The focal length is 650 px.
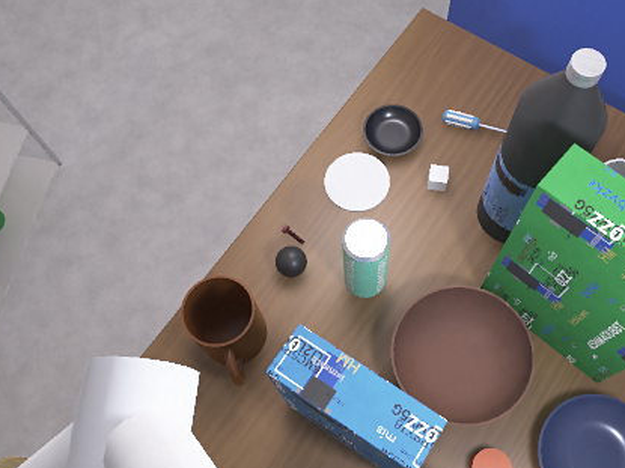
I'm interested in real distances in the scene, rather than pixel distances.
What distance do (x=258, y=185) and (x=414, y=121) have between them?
86.2cm

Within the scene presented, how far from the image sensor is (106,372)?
354 millimetres

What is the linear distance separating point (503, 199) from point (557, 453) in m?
0.298

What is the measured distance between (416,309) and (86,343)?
105.7 cm

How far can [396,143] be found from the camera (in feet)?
2.929

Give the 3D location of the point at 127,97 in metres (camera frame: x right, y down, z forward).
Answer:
(-0.510, -0.378, 1.844)

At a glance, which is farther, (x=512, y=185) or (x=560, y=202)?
(x=512, y=185)

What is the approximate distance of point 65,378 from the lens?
1.542 metres

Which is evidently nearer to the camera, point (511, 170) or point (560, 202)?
point (560, 202)

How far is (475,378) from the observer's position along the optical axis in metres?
0.761

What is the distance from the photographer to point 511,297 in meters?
0.751

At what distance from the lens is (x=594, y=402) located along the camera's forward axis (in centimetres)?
72.5

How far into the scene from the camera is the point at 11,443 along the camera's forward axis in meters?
1.492

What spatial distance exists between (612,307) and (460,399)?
0.738 feet

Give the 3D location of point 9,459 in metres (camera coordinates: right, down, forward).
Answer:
(-0.175, 0.131, 0.381)

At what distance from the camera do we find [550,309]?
698 millimetres

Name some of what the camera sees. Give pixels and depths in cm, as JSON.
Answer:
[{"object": "bowl", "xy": [601, 458], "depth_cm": 71.5}, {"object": "bottle", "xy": [542, 139], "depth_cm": 61.5}, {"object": "coaster", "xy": [357, 182], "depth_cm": 87.3}]
